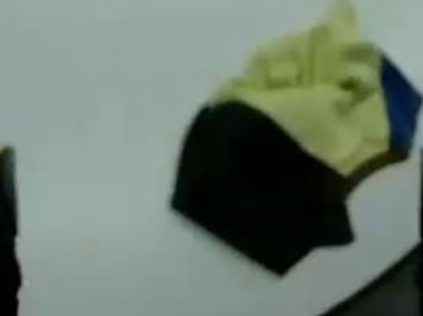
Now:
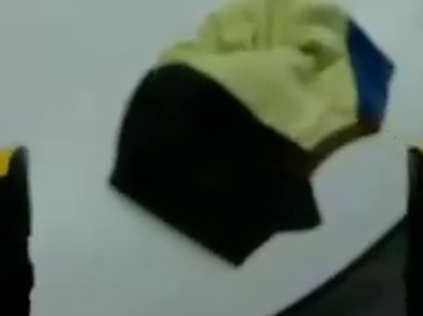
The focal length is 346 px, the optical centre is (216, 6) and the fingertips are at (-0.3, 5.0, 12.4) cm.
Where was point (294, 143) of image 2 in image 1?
[332, 170]
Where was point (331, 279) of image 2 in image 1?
[363, 289]
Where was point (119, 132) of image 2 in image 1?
[176, 161]
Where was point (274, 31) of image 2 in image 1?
[316, 69]
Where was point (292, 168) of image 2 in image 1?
[330, 192]
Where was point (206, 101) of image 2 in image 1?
[257, 135]
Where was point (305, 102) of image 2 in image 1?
[343, 134]
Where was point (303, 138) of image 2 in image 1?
[341, 166]
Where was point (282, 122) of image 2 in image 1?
[323, 151]
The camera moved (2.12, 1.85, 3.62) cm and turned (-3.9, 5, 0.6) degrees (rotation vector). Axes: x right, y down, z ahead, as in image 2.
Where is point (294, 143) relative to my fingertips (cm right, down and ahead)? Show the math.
Match in image 1: (332, 170)
Lens distortion: too large to triangulate
Depth by eye ≈ 28.8 cm
Right of the camera ≈ 7.0 cm
Down from the camera ≈ 12.3 cm
From the fingertips = (right, down, depth) − fingertips = (7.0, 12.3, 28.8) − (-0.3, 5.0, 12.4) = (7.3, 7.3, 16.4) cm
Between the fingers? no
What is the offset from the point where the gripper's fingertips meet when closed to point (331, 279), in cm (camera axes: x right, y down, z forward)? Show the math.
Match in image 1: (363, 289)
Lens distortion: too large to triangulate
Depth by eye ≈ 20.8 cm
Right of the camera ≈ 9.6 cm
Down from the camera ≈ 22.7 cm
From the fingertips = (right, down, depth) − fingertips = (9.6, 22.7, 20.8) − (-0.3, 5.0, 12.4) = (9.9, 17.7, 8.4) cm
Between the fingers? no
